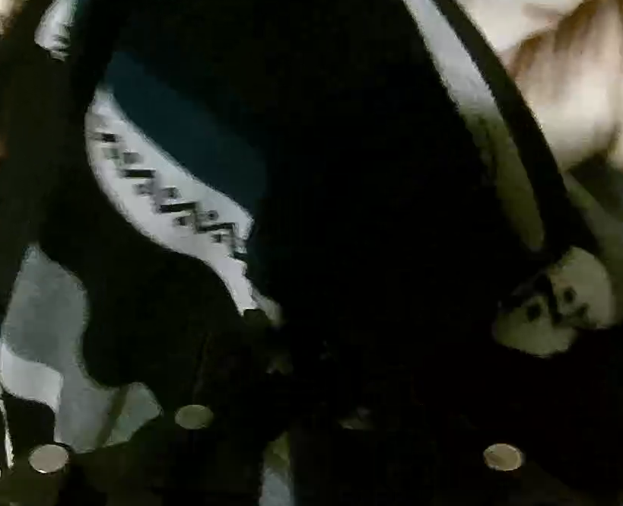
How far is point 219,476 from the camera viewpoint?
0.070m

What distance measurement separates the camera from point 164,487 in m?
0.061

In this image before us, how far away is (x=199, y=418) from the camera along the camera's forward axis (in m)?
0.078

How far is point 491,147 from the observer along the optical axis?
0.094 metres

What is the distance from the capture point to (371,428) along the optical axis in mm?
81

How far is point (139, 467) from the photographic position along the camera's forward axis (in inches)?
2.55

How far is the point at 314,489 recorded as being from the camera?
7.3 cm

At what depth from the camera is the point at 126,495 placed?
0.194ft

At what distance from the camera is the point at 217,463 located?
0.236 ft
